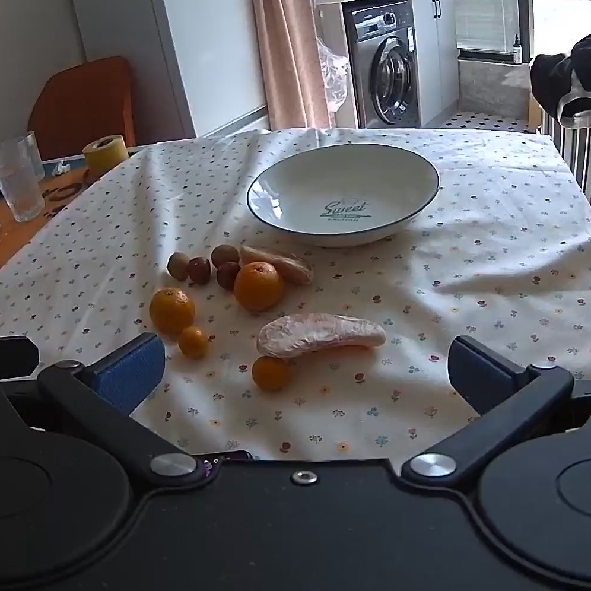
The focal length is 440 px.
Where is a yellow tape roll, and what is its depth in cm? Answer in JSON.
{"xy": [105, 153], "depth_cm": 72.9}
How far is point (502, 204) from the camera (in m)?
0.455
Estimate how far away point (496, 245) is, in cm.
40.2
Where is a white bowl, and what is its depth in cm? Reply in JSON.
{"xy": [336, 194], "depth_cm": 52.6}
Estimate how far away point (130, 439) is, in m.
0.060
